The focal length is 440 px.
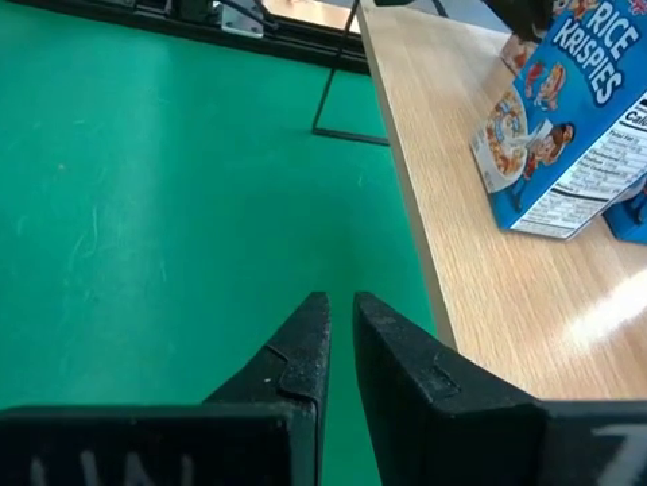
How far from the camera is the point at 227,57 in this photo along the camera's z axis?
512 mm

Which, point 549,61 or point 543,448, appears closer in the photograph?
point 543,448

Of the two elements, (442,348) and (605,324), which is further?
(605,324)

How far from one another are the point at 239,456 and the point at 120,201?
0.359 metres

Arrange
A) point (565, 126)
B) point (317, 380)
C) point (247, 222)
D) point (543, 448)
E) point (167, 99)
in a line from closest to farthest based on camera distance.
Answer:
1. point (543, 448)
2. point (317, 380)
3. point (565, 126)
4. point (247, 222)
5. point (167, 99)

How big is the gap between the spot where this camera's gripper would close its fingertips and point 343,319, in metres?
0.242

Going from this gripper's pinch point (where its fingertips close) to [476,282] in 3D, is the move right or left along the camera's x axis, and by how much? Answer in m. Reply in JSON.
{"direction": "right", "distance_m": 0.066}

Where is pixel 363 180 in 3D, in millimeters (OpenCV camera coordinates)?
(40, -65, 451)

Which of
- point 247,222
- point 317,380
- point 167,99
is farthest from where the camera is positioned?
point 167,99

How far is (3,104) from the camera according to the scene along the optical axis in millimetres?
376

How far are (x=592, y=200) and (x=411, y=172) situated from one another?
8.9 cm

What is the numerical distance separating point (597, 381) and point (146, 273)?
28.5 centimetres

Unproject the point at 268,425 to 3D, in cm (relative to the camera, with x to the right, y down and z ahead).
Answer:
(-0.4, 1.4, 3.4)

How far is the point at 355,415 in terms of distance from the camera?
305mm

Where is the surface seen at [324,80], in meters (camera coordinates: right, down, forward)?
(0.000, -0.201, 0.540)

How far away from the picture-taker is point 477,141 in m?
0.268

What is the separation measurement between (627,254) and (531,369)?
0.387 ft

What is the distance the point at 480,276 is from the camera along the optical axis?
0.213m

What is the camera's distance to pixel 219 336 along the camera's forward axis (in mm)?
310

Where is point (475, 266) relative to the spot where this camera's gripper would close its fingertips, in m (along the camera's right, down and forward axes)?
(0.067, -0.006, 0.106)

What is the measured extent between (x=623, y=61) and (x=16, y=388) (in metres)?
0.352

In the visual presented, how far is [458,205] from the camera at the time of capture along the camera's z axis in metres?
0.239

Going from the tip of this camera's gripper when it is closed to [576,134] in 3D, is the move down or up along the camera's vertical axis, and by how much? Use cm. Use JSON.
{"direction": "up", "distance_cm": 6.5}

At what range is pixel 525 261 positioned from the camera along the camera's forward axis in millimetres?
228

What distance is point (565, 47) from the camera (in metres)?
0.207

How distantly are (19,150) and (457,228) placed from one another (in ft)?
1.161

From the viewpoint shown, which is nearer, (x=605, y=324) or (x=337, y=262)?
(x=605, y=324)
